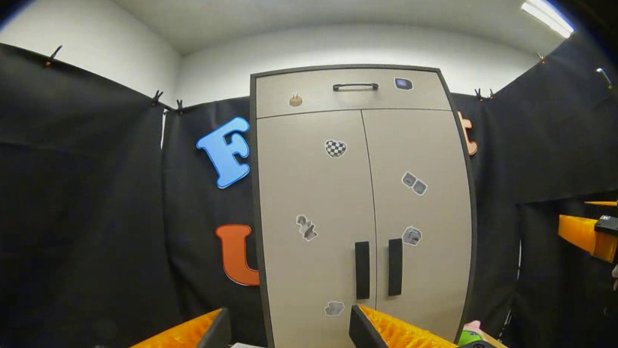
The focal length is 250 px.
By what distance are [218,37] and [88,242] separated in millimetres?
1893

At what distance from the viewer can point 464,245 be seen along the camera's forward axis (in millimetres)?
429

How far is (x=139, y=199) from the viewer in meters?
0.76

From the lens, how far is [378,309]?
17.40 inches

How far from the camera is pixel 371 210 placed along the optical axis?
0.49 meters

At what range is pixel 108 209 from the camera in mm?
615

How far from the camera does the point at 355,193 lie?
0.49m

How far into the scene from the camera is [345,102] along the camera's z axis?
0.54 meters

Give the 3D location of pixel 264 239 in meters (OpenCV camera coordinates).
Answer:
(-0.092, 0.155, 0.477)

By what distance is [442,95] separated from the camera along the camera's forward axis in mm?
525

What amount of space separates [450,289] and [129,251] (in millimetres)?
1015

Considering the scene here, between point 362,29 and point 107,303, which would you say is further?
point 362,29

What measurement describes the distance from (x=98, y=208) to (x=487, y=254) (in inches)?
60.63

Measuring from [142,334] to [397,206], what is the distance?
3.326 feet

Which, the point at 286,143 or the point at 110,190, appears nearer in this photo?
the point at 286,143

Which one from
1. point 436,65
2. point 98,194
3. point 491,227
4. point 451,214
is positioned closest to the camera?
point 451,214

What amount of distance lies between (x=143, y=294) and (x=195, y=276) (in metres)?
0.25

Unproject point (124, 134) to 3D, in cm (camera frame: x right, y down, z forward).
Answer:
(-70.5, -20.7, 72.7)

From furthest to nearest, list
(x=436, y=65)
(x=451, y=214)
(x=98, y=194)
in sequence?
(x=436, y=65) → (x=98, y=194) → (x=451, y=214)

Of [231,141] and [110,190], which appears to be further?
[231,141]

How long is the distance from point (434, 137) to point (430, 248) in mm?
285

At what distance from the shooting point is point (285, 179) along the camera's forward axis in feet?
1.65

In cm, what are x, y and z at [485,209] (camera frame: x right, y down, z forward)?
(79.1, 14.3, 85.1)
